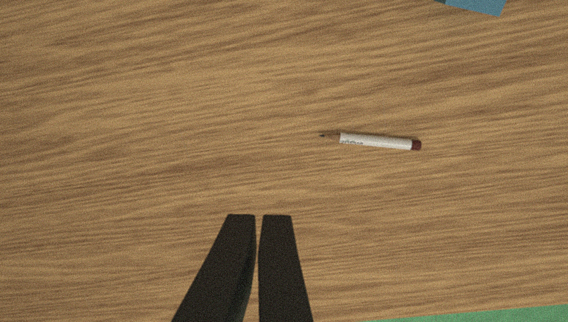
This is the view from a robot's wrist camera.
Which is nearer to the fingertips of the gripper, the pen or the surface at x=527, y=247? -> The pen is closer.
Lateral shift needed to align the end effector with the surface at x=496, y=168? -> 21.8 cm right, roughly.
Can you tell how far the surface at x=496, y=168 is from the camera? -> I'd say 39.5 cm.
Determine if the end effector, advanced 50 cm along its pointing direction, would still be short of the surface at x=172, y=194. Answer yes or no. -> No.
